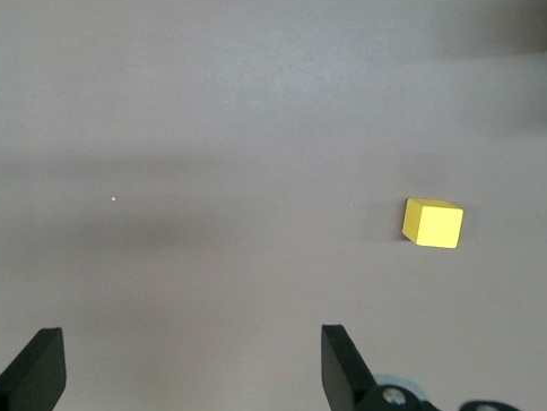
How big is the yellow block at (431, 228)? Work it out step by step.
Physical span ≈ 5.5 cm
Opposite edges: (429, 246), (435, 201)
Apparent span = √((435 - 429)² + (246 - 201)²) = 45 px
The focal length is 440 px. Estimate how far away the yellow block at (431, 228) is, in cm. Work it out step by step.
Depth = focal length · physical span / apparent span = 440 · 5.5 / 45 = 53.8 cm
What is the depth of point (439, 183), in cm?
57.0
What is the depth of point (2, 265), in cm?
60.0
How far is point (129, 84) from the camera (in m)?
0.556
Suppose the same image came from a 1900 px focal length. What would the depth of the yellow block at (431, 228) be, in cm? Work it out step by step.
Depth = focal length · physical span / apparent span = 1900 · 5.5 / 45 = 232.2 cm
